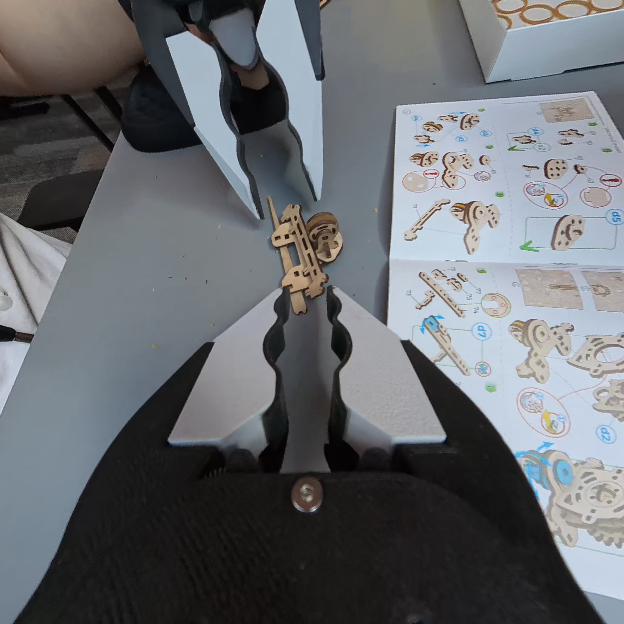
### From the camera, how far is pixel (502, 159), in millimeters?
180 millimeters

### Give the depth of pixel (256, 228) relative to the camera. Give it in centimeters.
20.4 centimeters

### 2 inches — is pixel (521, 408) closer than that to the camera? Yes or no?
no

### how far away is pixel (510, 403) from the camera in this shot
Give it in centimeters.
13.3 centimeters

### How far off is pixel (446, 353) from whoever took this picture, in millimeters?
145 millimeters

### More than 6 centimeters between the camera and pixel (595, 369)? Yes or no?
yes

